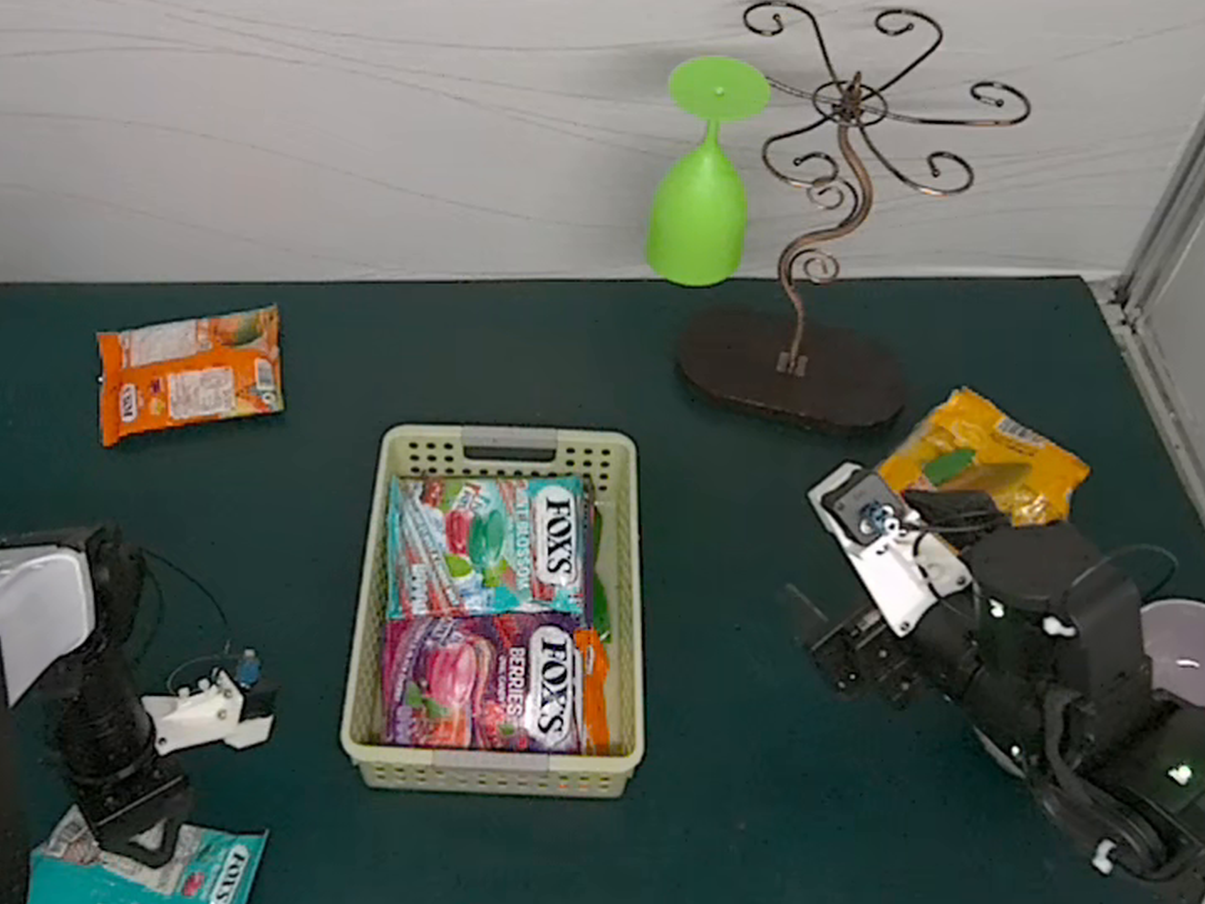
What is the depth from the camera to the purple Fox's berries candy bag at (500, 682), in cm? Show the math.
Opposite edges: (500, 611), (500, 753)
Actual span ≈ 10.8 cm
Span in the image = 753 − 611 = 142 px
Focal length ≈ 1230 px
Distance = focal length × actual span ÷ span in the image = 1230 × 10.8 ÷ 142 = 93.5 cm
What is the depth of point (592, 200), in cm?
118.1
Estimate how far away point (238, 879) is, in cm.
84.7
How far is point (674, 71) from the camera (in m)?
0.920
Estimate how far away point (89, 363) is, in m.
1.173
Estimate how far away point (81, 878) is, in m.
0.842
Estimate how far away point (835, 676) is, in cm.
71.1
